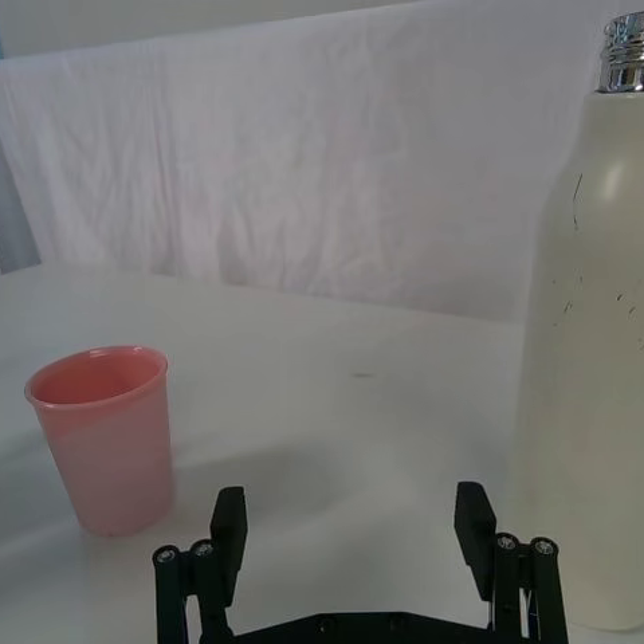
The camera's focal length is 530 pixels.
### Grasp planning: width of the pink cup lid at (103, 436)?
Approximately 5.7 centimetres

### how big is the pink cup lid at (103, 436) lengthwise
Approximately 10.0 centimetres

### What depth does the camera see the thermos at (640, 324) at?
Approximately 16.2 centimetres

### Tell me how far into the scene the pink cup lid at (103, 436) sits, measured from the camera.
Approximately 24.9 centimetres

